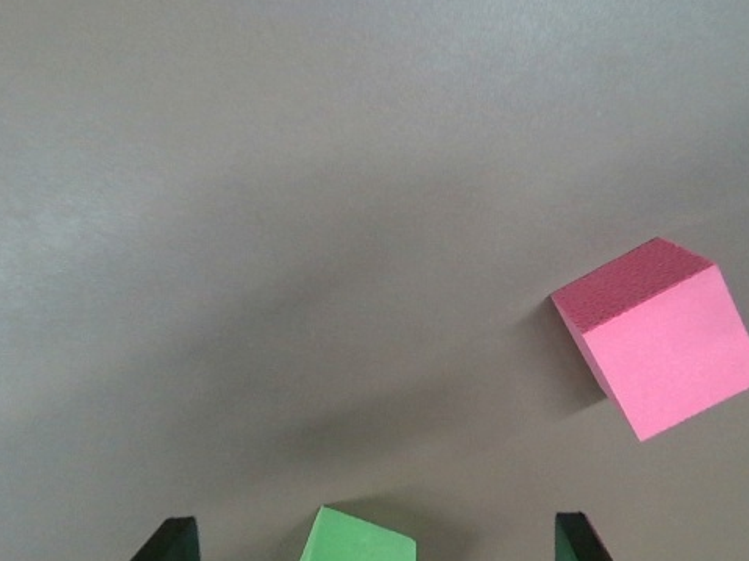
If the pink-red cube at (654, 322) must leave the photo by the nearest side, which way does it travel, right or left?
Answer: right
For a person standing where the camera is and facing the same way, which hand, left or right, is nearer to the pink-red cube at (654, 322)?
Answer: right
